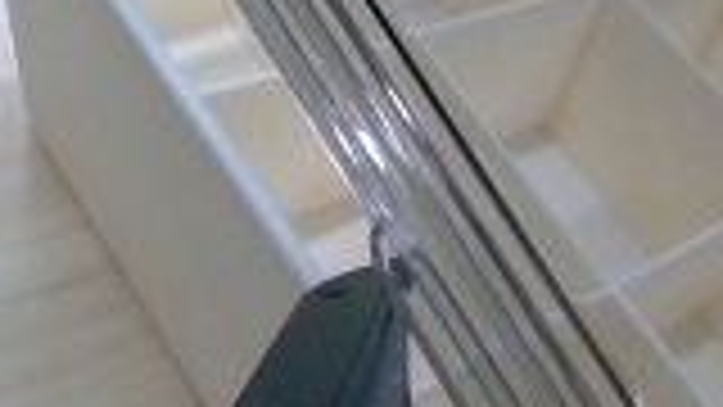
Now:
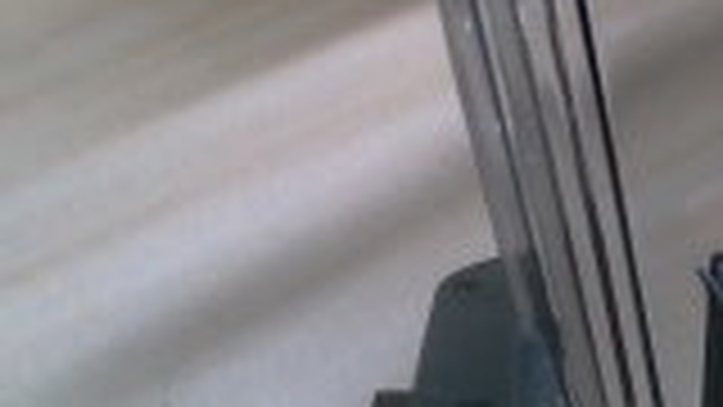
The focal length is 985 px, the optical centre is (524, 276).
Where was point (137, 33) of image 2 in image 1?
out of view
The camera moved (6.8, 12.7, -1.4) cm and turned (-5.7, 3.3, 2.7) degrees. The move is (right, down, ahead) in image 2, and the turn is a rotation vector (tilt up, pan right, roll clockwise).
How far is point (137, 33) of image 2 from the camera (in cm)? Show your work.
Same point in image 1: out of view, so can't triangulate
Depth by eye ≈ 18.3 cm
